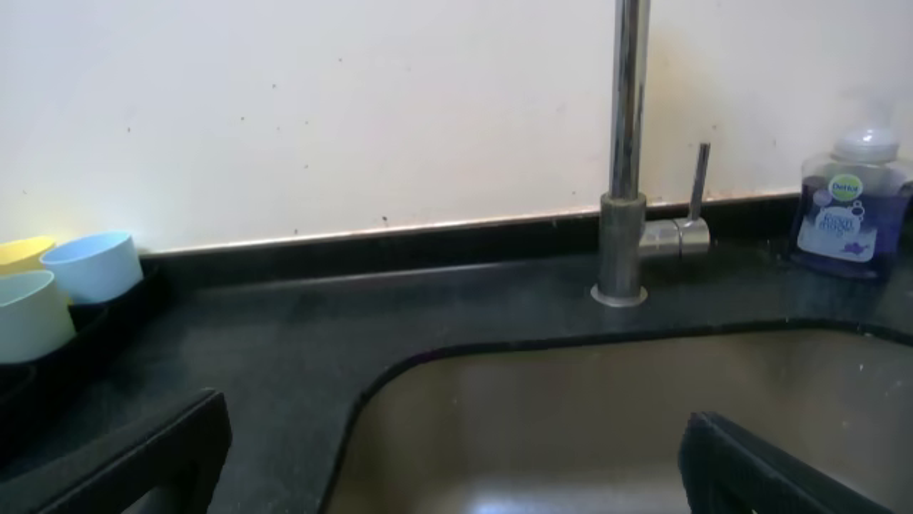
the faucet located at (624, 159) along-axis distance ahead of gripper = 29.7 centimeters.
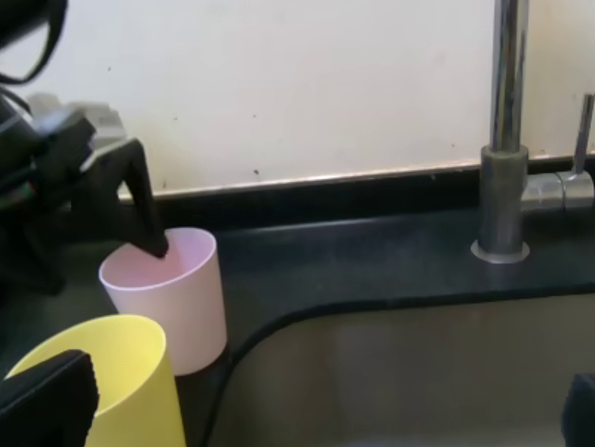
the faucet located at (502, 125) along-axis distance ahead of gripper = 29.7 centimeters.
